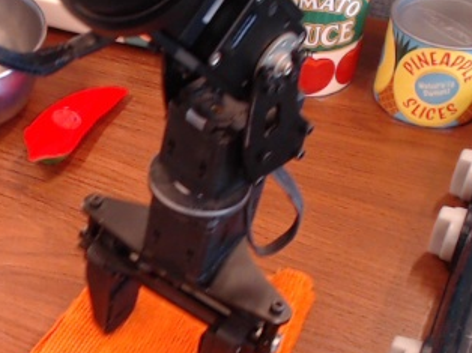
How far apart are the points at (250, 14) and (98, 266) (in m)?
0.164
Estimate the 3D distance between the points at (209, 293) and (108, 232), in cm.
5.8
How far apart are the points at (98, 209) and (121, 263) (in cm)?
2.6
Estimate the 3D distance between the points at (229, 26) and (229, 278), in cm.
13.6
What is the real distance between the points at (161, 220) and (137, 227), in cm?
3.0
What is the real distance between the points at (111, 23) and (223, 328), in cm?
17.3
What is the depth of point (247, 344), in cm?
38.2
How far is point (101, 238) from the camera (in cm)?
40.5
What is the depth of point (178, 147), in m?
0.339
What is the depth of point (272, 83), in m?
0.294
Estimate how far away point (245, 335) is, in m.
0.378
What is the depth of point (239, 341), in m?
0.375
